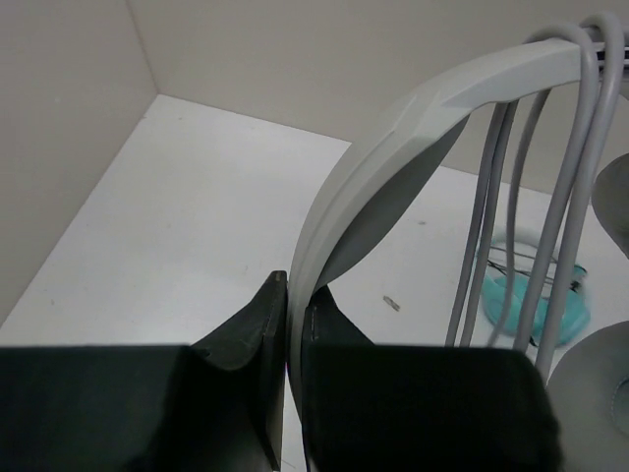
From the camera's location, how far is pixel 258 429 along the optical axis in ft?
0.208

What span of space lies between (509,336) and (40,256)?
0.736 meters

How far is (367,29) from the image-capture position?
56.9cm

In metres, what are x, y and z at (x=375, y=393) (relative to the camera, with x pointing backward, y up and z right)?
(-0.031, -0.013, 0.005)

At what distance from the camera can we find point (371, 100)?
2.211 ft

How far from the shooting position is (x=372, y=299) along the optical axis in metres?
0.615

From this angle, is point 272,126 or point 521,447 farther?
point 272,126

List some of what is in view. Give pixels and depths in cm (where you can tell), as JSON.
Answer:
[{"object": "thin grey cable", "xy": [550, 217]}, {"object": "headband", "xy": [412, 108], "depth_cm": 9.7}]

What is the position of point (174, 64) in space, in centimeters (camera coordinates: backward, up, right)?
(-71.7, 32.8, -26.2)

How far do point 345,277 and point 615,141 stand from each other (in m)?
0.484

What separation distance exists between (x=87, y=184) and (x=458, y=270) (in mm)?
644

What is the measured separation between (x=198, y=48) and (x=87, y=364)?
75.2cm

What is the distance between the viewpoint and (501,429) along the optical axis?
30mm

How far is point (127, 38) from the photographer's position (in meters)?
0.654

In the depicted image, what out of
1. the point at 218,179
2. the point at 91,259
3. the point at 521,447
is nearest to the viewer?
the point at 521,447

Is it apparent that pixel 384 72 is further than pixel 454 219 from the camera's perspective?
No

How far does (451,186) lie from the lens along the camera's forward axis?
0.739 m

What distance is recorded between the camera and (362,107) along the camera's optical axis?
69.0 cm
